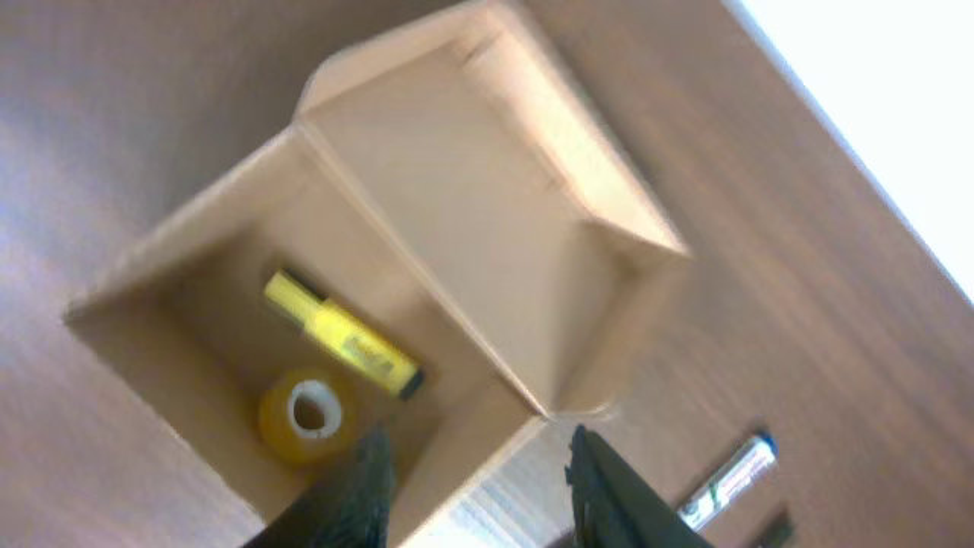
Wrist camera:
If the end effector travels 9 centimeters straight along where it's pointed, does it stop short of the box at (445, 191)? Write 1 for yes and 0 for no.
Answer: 1
Check whether the yellowish tape roll at (306, 419) sits less than 10 centimeters away from the jaw tips. Write 1 for yes and 0 for no.
Answer: 0
How far is the box laterally from where the fingertips are (cm)?
Answer: Estimate: 2.2 centimeters to the left.
